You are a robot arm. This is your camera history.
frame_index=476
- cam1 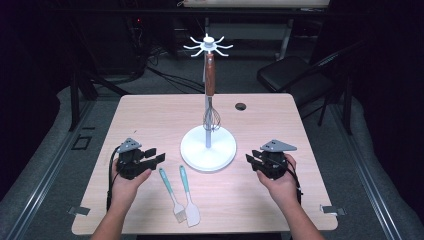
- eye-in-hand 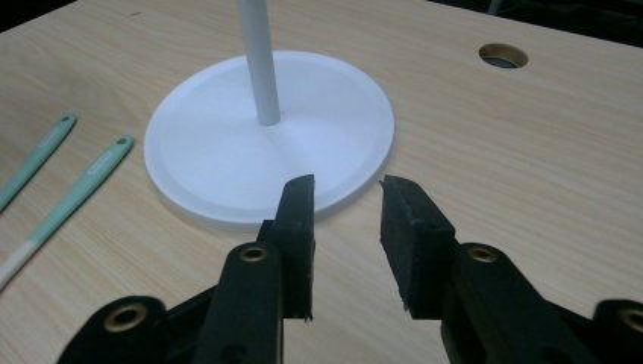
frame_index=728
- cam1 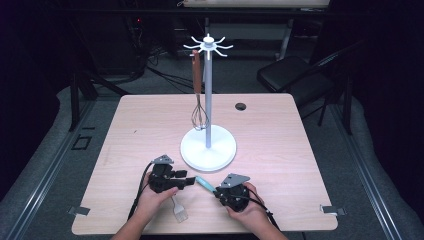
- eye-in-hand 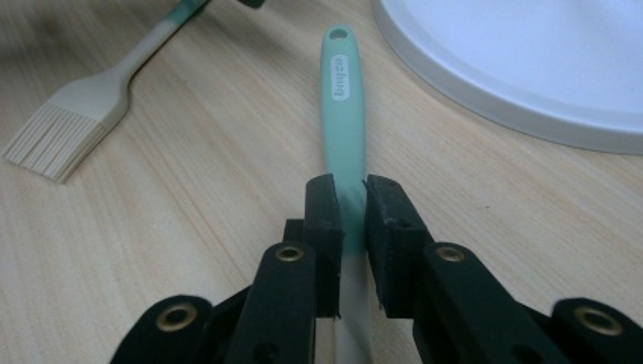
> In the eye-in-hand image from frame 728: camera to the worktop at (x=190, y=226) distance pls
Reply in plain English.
The image puts the worktop at (x=190, y=226) at a depth of 123 mm.
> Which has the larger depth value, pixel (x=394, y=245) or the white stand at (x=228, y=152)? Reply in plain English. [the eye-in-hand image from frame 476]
As for pixel (x=394, y=245) and the white stand at (x=228, y=152), the farther away is the white stand at (x=228, y=152).
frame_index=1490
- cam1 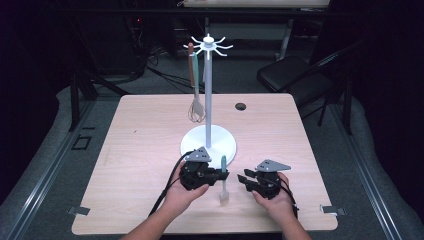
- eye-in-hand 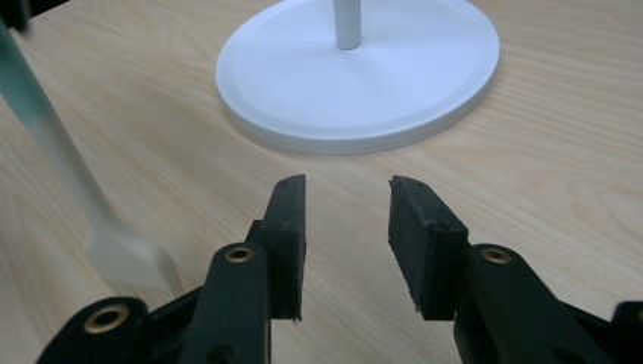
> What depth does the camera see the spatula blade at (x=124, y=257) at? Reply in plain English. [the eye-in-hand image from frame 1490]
The spatula blade at (x=124, y=257) lies at roughly 174 mm from the camera.
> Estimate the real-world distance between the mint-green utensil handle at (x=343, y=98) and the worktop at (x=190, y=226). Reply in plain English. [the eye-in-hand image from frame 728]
A string stretched from the mint-green utensil handle at (x=343, y=98) to the worktop at (x=190, y=226) would measure 73 mm.
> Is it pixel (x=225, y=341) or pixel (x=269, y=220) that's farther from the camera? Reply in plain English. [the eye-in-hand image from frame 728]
Of the two, pixel (x=225, y=341) and pixel (x=269, y=220), the farther is pixel (x=269, y=220).
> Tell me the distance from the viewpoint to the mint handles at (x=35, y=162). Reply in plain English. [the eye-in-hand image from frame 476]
The estimated depth of the mint handles at (x=35, y=162) from the camera is 266 mm.
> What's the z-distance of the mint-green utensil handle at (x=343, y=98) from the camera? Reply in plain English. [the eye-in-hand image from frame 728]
Measured from the camera, the mint-green utensil handle at (x=343, y=98) is 110 mm away.
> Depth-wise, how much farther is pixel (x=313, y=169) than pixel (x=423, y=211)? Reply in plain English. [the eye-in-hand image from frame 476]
The depth offset of pixel (x=313, y=169) relative to pixel (x=423, y=211) is 164 mm.
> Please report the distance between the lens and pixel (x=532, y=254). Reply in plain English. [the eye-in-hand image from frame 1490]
Seen from the camera, pixel (x=532, y=254) lies at a depth of 147 mm.
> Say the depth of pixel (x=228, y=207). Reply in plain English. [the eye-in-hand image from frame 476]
Seen from the camera, pixel (x=228, y=207) lies at a depth of 227 mm.
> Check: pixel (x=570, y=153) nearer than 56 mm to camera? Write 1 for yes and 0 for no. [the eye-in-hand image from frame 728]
0
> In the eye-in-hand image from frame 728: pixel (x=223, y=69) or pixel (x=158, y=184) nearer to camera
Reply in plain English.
Of pixel (x=223, y=69) and pixel (x=158, y=184), nearest the camera position is pixel (x=158, y=184).
